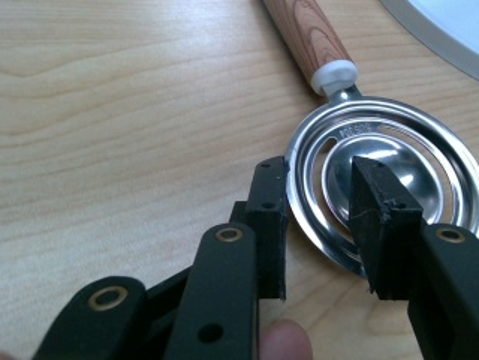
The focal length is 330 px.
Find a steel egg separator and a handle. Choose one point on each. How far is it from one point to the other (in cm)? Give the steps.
Steel egg separator: at (368, 126), depth ≈ 12.3 cm
Handle: at (322, 57), depth ≈ 13.1 cm
Offset in the image plane ≈ 3.4 cm
Depth offset = 13.1 − 12.3 = 0.8 cm
Total distance = √(offset in the image plane² + depth offset²) = √(3.4² + 0.8²) = 3.5 cm
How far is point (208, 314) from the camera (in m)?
0.05
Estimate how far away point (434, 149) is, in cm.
12.2
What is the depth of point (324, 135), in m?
0.11
